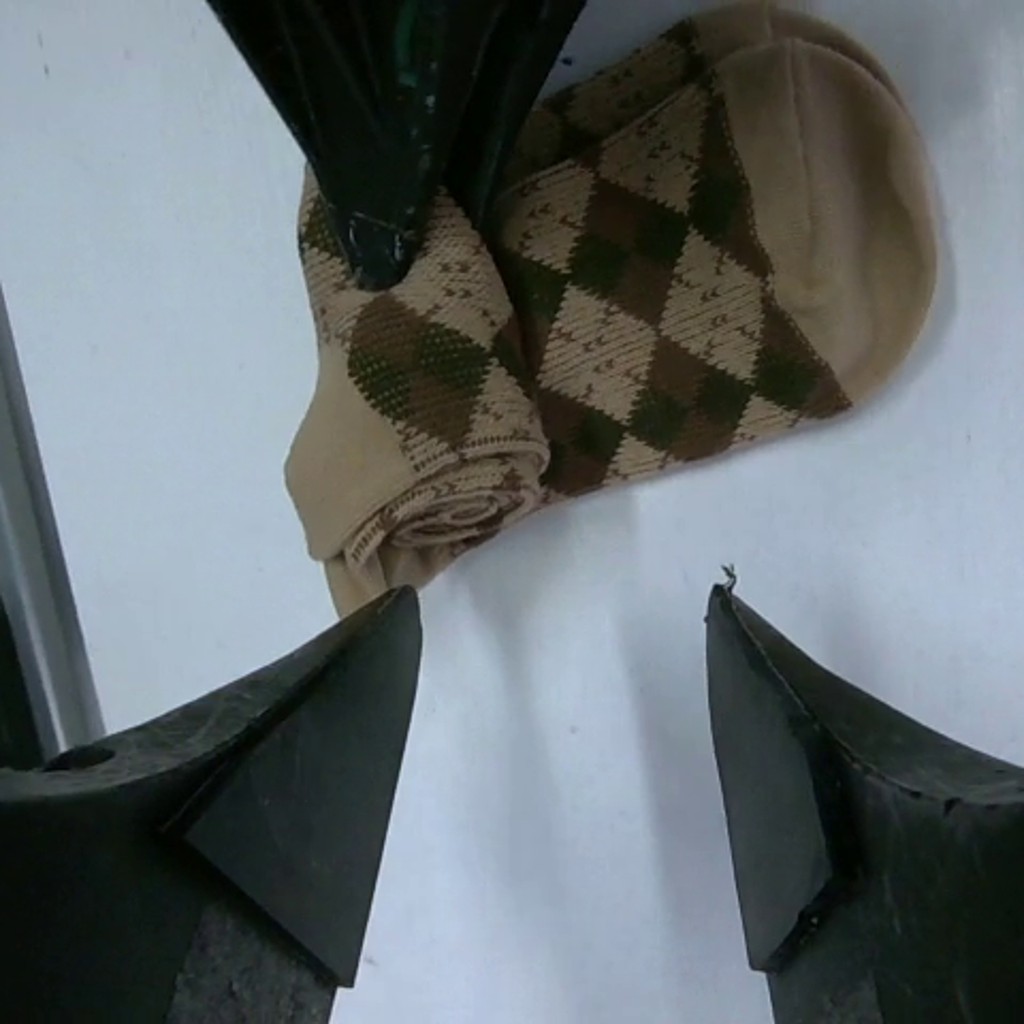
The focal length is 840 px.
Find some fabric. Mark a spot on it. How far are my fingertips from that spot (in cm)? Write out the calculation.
Where the fingertips would meet: at (559, 612), depth ≈ 14.9 cm
Fabric: at (707, 272), depth ≈ 18.5 cm
Ahead = object depth - fingertip depth = 18.5 - 14.9 = 3.6 cm
Right of the fingertips ≈ 3.1 cm
Down from the fingertips ≈ -7.0 cm
Straight-line distance = √(ahead² + right² + down²) = √(3.6² + 3.1² + (-7.0)²) = 8.5 cm
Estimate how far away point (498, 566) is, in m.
0.225
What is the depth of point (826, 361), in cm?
18.4
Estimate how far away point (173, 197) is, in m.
0.229
